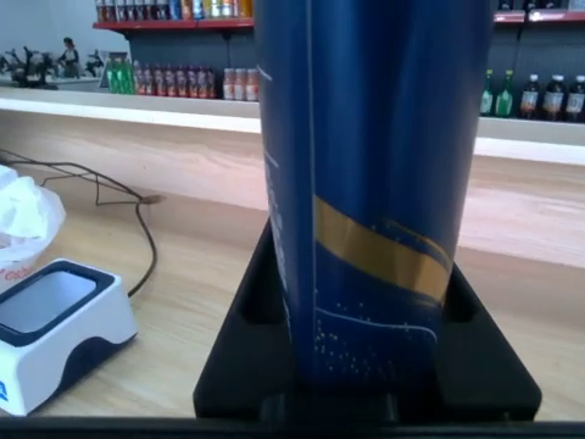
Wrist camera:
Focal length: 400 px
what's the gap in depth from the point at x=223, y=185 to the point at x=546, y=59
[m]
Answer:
0.88
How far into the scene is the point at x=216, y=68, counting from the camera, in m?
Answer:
2.24
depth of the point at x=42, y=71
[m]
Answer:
3.28
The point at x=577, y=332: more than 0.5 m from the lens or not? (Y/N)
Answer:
N
